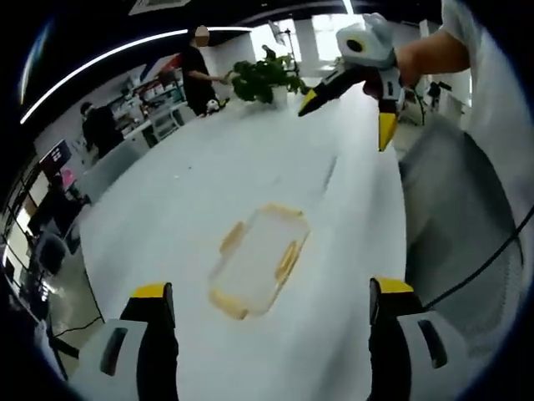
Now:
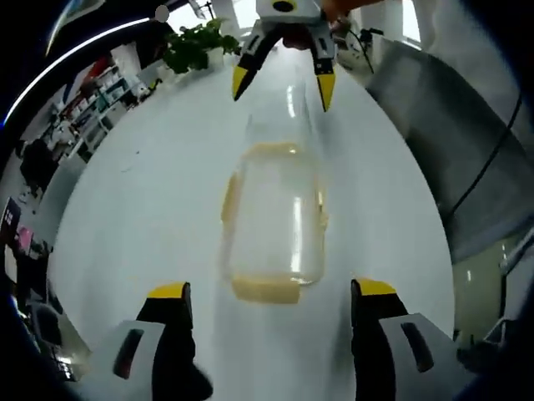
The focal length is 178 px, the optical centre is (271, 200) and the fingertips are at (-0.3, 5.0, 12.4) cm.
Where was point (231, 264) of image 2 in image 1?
[216, 283]
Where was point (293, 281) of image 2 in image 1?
[245, 308]
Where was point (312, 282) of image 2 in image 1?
[257, 313]
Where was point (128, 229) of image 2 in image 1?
[161, 225]
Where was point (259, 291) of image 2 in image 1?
[224, 306]
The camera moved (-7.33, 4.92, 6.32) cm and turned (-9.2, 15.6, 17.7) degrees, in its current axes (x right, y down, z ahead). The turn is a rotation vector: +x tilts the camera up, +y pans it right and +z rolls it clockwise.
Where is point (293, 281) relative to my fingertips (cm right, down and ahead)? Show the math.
In image 1: (245, 308)
Lens distortion: large, but it has little effect on this depth
With the camera's turn undone = (245, 308) rotated by (9.2, -15.6, -17.7) degrees = (227, 287)
Shift in x = 227 − 293 = -66 px
Pixels from centre = 227 − 271 = -44 px
Depth = (focal length × move right − pixels from centre × move ahead) / shift = (178 × (-7.33) − (-44) × 6.32) / (-66) = (-1304.74 − (-278.08)) / (-66) = -1026.66 / (-66) = 15.6 cm
Right of the camera ≈ 2.1 cm
Down from the camera ≈ 7.6 cm
From the fingertips = (right, down, depth) − fingertips = (2.1, 7.6, 15.6) − (-0.3, 5.0, 12.4) = (2.4, 2.6, 3.2) cm
Between the fingers? no
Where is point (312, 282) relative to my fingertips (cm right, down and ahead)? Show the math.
In image 1: (257, 313)
Lens distortion: large, but it has little effect on this depth
With the camera's turn undone = (257, 313) rotated by (9.2, -15.6, -17.7) degrees = (240, 286)
Shift in x = 240 − 312 = -72 px
Pixels from centre = 240 − 271 = -31 px
Depth = (focal length × move right − pixels from centre × move ahead) / shift = (178 × (-7.33) − (-31) × 6.32) / (-72) = (-1304.74 − (-195.92)) / (-72) = -1108.82 / (-72) = 15.4 cm
Right of the camera ≈ 3.9 cm
Down from the camera ≈ 7.9 cm
From the fingertips = (right, down, depth) − fingertips = (3.9, 7.9, 15.4) − (-0.3, 5.0, 12.4) = (4.2, 2.9, 3.0) cm
Between the fingers? no
